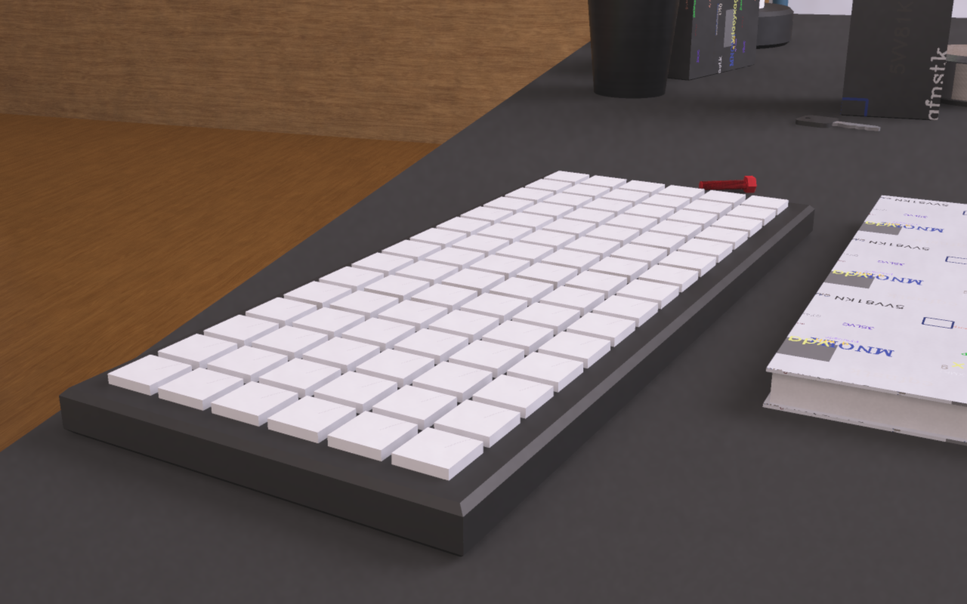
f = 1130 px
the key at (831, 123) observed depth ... 73.2 centimeters
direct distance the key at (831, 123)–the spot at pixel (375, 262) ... 43.0 centimeters
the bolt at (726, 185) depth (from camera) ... 56.8 centimeters
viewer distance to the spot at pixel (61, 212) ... 329.1 centimeters
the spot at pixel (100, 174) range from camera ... 374.5 centimeters
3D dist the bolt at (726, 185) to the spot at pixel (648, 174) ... 5.3 centimeters
